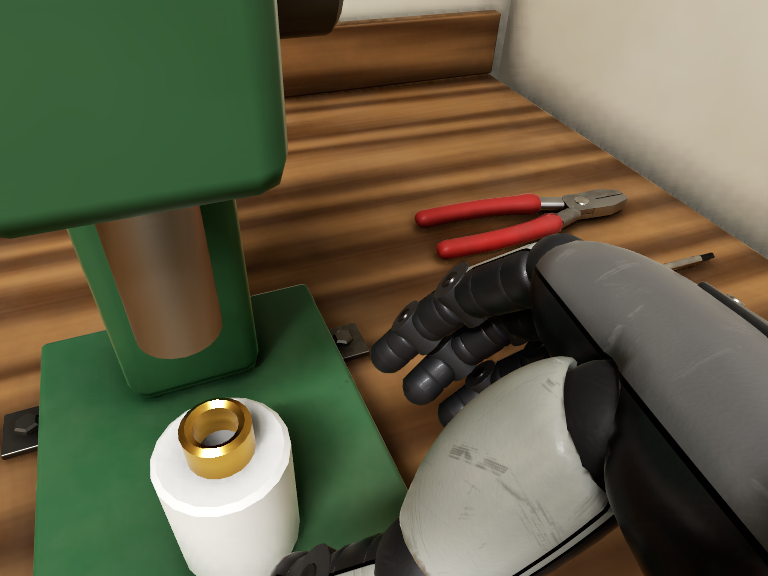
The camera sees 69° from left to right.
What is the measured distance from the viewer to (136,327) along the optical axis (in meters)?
0.15

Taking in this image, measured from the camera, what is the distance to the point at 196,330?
0.15m

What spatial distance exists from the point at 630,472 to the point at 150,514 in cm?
20.6

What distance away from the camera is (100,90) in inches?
3.44

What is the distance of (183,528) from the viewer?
17.2 cm

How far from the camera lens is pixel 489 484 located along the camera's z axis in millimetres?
75

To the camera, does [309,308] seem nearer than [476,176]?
Yes

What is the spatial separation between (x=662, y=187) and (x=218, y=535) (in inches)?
19.43

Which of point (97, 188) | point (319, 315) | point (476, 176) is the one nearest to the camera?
point (97, 188)

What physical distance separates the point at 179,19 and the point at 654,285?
3.23 inches

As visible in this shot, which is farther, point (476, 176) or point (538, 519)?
point (476, 176)

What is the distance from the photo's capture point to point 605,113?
56.1 centimetres

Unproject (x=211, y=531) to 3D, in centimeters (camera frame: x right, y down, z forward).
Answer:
(-5.2, 7.4, 17.0)

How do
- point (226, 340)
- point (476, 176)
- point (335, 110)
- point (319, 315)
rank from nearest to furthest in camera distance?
1. point (226, 340)
2. point (319, 315)
3. point (476, 176)
4. point (335, 110)

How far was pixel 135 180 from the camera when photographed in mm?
98

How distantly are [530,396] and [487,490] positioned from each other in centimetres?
1.4

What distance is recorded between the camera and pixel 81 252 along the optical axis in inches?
7.90

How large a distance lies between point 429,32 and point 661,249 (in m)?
0.36

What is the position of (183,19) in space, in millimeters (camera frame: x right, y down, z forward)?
(-31, -41, 86)

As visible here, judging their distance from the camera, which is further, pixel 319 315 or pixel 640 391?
pixel 319 315

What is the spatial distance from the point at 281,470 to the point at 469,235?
283mm

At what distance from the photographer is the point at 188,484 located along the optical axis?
169 millimetres

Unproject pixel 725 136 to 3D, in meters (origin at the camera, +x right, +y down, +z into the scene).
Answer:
(0.274, -0.122, 0.450)
